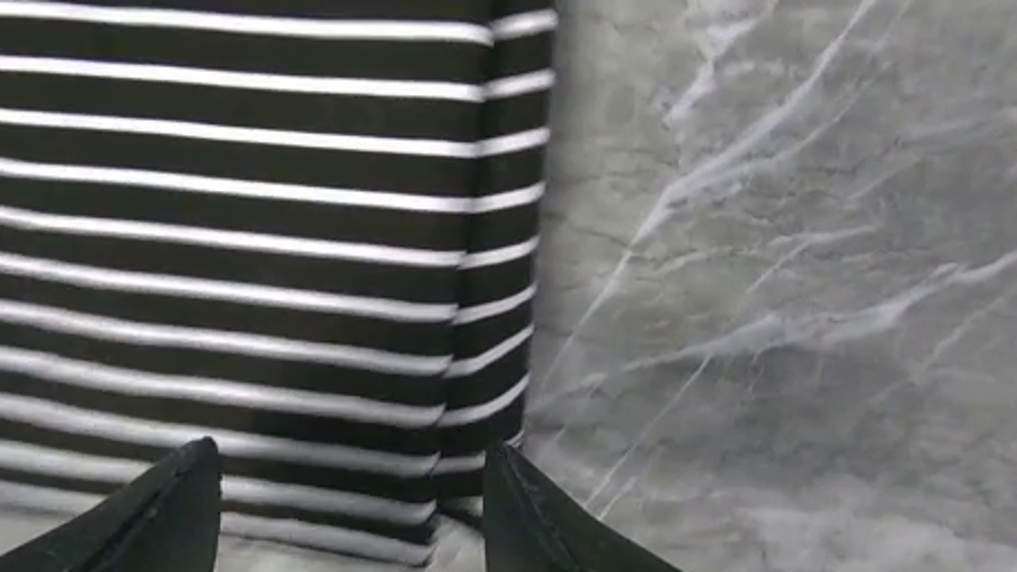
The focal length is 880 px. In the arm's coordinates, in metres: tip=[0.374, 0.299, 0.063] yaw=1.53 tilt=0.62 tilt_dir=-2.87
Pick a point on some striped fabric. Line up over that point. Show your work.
Striped fabric: at (81, 150)
Where the gripper would land: (390, 396)
Offset right in the image: about -0.066 m
Offset up in the image: about 0.049 m
Image right, in the arm's axes = (cos(yaw), sin(yaw)) = (cos(1.53), sin(1.53)) = (0.041, 0.999)
Image up, in the arm's axes = (-sin(yaw), cos(yaw)) = (-0.999, 0.041)
Move = offset right * image right + offset up * image up = -0.066 * (0.041, 0.999) + 0.049 * (-0.999, 0.041) = (-0.052, -0.064) m
New position = tip + move = (0.374, 0.299) + (-0.052, -0.064) = (0.322, 0.235) m
Distance to move = sqrt((-0.052)^2 + (-0.064)^2) = 0.082 m
Lined up already (within 0.02 m)? 0.082 >= 0.02, so no
